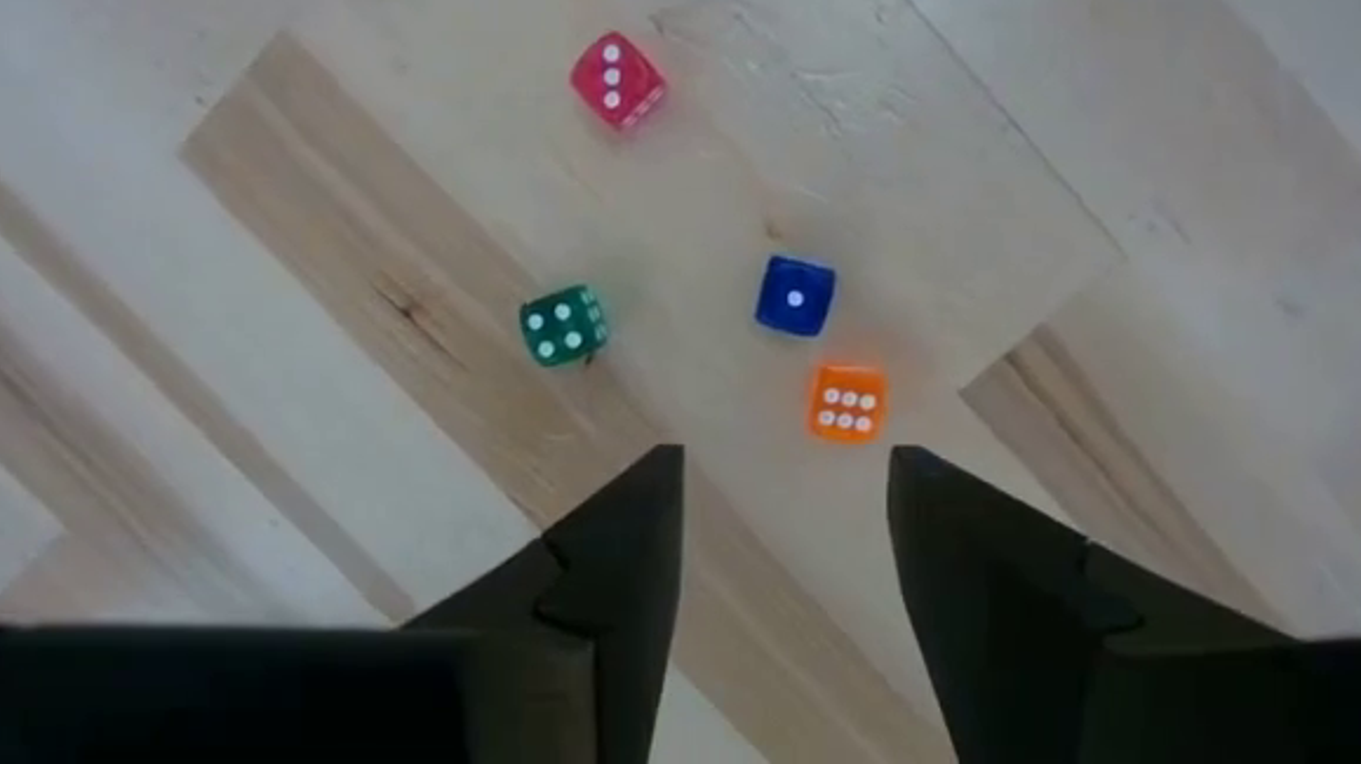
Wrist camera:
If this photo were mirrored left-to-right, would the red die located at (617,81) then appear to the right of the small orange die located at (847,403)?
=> yes
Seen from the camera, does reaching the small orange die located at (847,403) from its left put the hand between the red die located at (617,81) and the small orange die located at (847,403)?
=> yes
